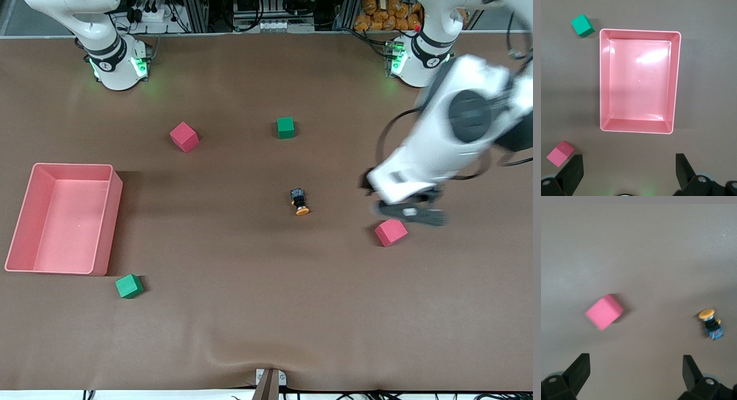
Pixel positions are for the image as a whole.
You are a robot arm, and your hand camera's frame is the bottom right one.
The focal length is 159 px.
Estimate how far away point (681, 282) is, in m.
0.41
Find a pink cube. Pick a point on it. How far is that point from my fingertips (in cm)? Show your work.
Where the fingertips would meet: pixel (636, 363), depth ≈ 16.4 cm
Pink cube: pixel (604, 312), depth ≈ 37.5 cm
Ahead = object depth - fingertip depth = 37.5 - 16.4 = 21.1 cm
Right of the fingertips ≈ -8.9 cm
Down from the fingertips ≈ -4.2 cm
Distance = sqrt(ahead^2 + right^2 + down^2) = sqrt(21.1^2 + (-8.9)^2 + (-4.2)^2) = 23.3 cm
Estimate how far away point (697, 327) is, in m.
0.44
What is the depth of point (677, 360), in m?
0.46
